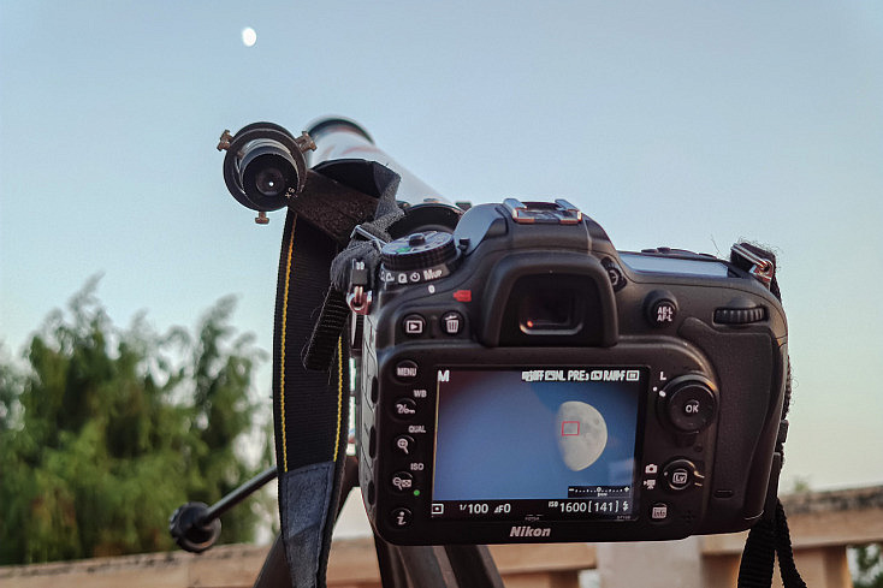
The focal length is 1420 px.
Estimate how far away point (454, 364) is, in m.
0.436
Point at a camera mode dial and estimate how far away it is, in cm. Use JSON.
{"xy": [418, 257], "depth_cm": 44.0}
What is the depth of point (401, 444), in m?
0.438
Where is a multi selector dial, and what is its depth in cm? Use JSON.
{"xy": [689, 403], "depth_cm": 44.7}
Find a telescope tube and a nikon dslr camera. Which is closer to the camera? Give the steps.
Telescope tube: pixel (360, 149), depth: about 67.8 cm
Nikon dslr camera: pixel (566, 384), depth: about 44.0 cm
Compare the depths: 44.0 < 67.8
Closer to the camera: nikon dslr camera
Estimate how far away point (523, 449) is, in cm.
44.5
